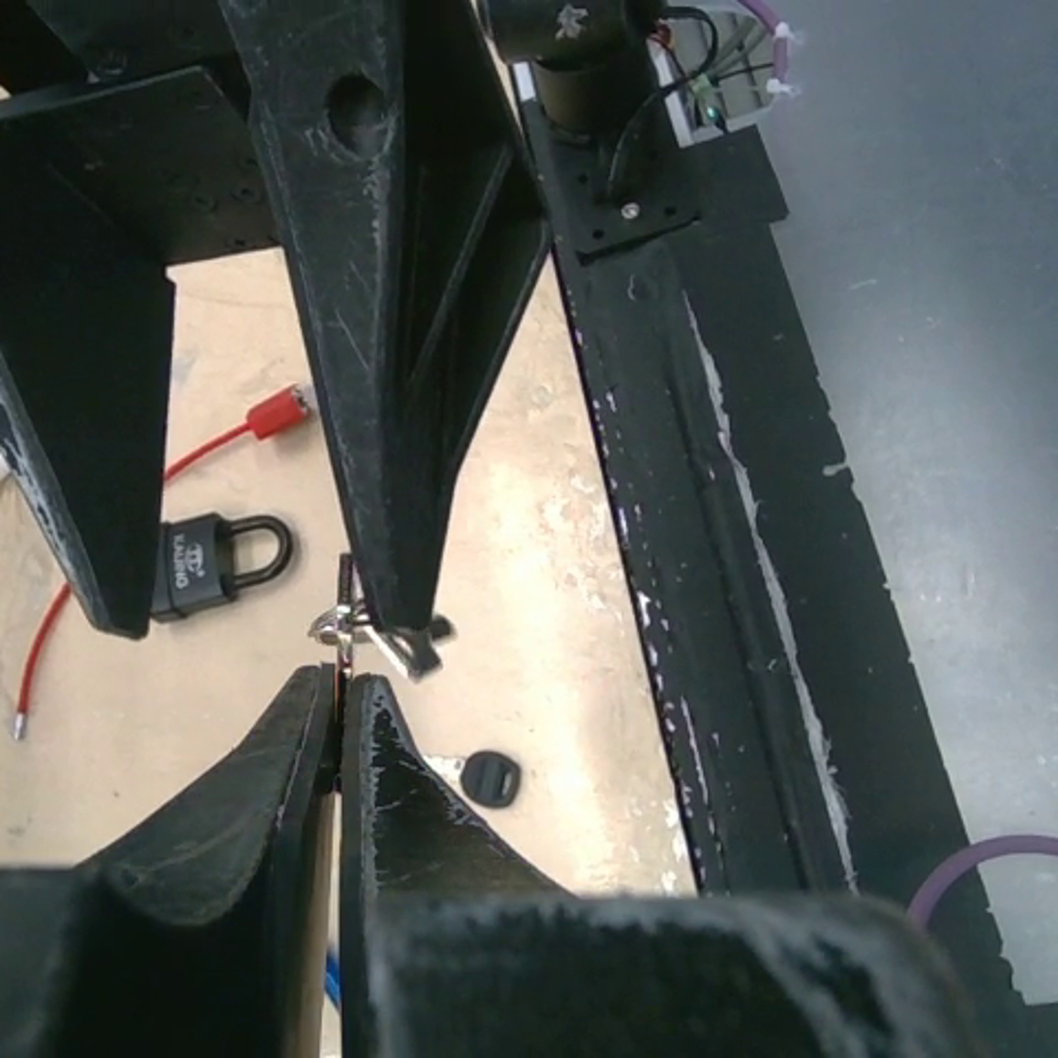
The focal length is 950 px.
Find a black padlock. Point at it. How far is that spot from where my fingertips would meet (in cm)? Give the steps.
Where the fingertips would meet: at (342, 693), depth ≈ 14.8 cm
Black padlock: at (201, 578), depth ≈ 53.2 cm
Forward = object depth - fingertip depth = 53.2 - 14.8 = 38.4 cm
Right of the fingertips ≈ -10.0 cm
Down from the fingertips ≈ -0.1 cm
Distance = √(forward² + right² + down²) = √(38.4² + (-10.0)² + (-0.1)²) = 39.7 cm
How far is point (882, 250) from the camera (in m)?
0.479
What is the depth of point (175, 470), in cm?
58.9
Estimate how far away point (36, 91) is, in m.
0.155
